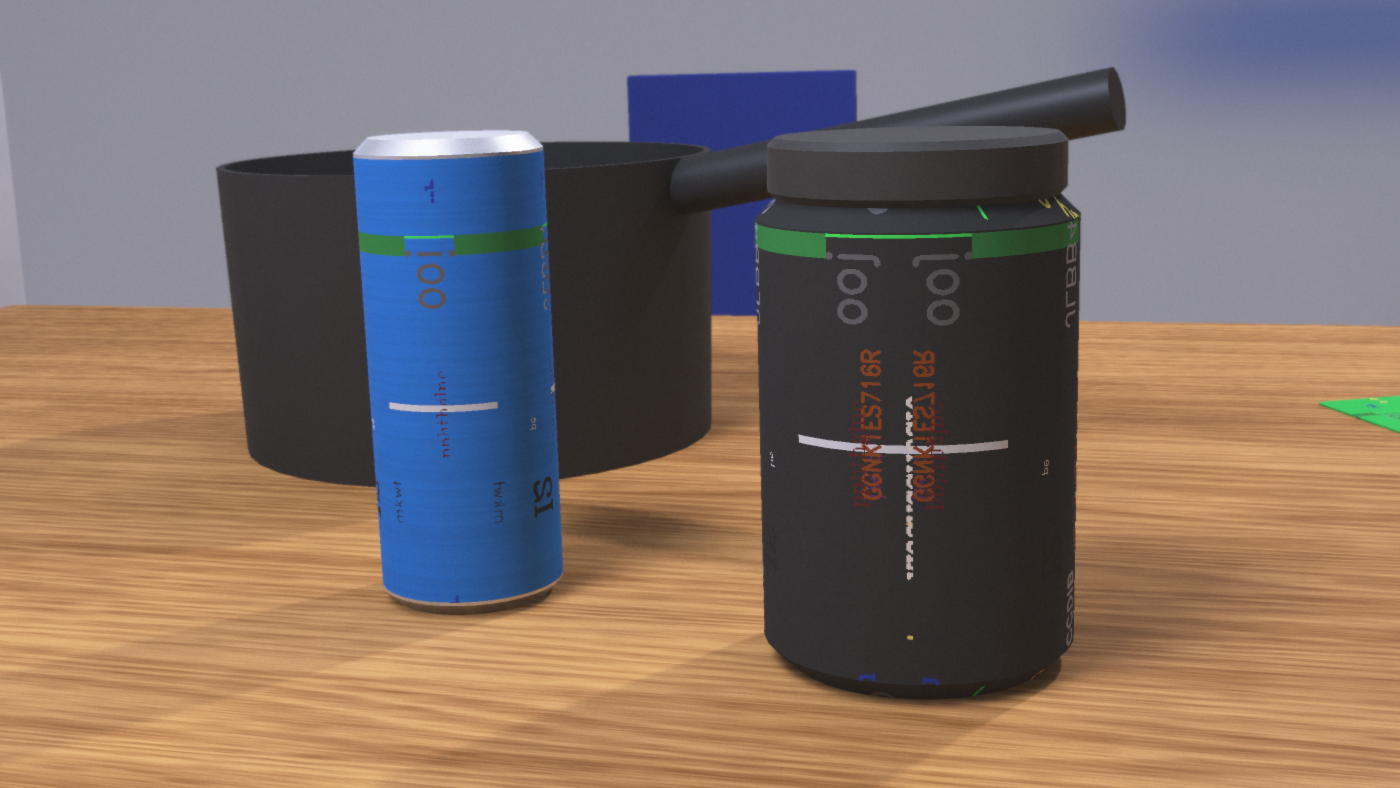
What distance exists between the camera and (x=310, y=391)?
0.627m

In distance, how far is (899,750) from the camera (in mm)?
379

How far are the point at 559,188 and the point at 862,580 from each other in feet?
0.831

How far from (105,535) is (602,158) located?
0.300 m

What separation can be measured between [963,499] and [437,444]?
15.3 cm

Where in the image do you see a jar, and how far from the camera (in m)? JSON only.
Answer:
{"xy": [918, 406], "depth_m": 0.387}

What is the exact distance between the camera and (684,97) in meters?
3.666

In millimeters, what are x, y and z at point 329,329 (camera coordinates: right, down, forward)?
(-135, -24, 615)

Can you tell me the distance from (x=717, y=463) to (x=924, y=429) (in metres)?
0.261

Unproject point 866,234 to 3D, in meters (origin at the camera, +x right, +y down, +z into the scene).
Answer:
(0.038, -0.036, 0.382)

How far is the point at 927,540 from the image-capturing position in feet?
1.290

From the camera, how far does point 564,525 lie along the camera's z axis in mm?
566

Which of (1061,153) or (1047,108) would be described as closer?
(1061,153)

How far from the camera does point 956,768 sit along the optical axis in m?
0.368

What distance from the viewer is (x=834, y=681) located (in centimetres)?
41.2

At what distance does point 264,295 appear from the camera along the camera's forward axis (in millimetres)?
632

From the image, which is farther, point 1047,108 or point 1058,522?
point 1047,108

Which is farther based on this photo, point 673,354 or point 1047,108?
point 673,354
